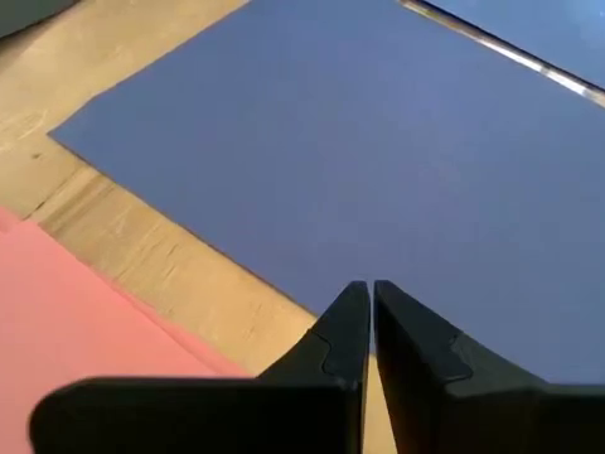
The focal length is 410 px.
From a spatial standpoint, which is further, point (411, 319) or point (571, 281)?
point (571, 281)

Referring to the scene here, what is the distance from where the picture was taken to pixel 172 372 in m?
0.153

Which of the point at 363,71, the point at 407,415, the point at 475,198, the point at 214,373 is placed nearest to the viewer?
the point at 407,415

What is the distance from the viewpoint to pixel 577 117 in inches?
10.03

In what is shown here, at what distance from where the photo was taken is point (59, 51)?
0.234 meters

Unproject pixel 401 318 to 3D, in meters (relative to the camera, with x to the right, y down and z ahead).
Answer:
(0.020, 0.018, 0.079)

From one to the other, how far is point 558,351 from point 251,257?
5.57 inches

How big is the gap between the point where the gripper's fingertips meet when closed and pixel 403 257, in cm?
8.7

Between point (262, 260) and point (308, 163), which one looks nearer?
point (262, 260)

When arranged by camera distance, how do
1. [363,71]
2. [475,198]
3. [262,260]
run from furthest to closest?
[363,71], [475,198], [262,260]

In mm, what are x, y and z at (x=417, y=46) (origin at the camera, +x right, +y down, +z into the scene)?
(79, -123, 274)

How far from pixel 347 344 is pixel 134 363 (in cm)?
11.4

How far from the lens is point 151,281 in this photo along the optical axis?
0.170 m

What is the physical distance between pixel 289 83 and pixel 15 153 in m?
0.143

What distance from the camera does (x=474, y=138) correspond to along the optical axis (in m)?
0.235

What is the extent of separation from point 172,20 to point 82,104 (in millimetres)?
85

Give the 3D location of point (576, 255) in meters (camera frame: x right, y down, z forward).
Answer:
(0.139, 0.014, 0.199)

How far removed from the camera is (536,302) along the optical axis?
18.4 centimetres

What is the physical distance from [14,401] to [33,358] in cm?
1.5

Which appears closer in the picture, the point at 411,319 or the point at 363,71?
the point at 411,319

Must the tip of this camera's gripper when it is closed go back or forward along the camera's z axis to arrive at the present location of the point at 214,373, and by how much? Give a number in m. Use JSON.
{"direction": "forward", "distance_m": 0.046}

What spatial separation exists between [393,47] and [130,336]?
234 millimetres

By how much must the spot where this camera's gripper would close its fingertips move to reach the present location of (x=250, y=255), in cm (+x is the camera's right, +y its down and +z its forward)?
(-3.8, -0.8, 7.2)

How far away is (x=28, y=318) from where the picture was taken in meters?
0.158

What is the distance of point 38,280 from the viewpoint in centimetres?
16.6

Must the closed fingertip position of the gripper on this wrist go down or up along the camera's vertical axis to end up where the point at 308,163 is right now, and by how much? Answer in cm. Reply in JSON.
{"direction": "up", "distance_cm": 5.3}

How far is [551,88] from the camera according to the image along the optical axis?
0.267 meters
